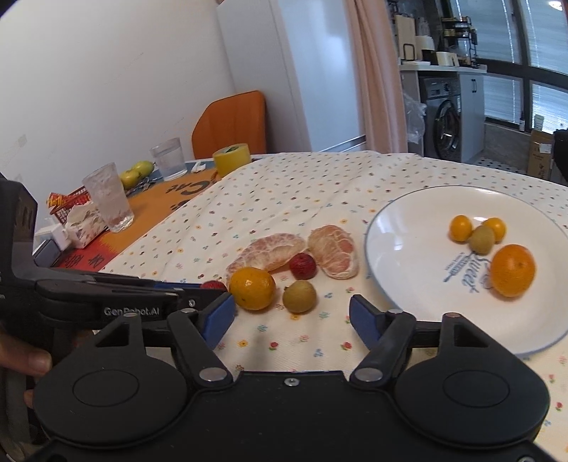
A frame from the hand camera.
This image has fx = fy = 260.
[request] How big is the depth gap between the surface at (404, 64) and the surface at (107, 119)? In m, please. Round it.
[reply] 0.23 metres.
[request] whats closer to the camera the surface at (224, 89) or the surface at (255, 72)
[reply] The surface at (255, 72).
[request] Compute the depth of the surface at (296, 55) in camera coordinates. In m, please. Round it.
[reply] 0.82 metres.
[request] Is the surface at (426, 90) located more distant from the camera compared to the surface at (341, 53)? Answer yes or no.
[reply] Yes.
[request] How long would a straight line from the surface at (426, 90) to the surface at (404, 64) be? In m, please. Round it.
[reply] 0.22 metres.
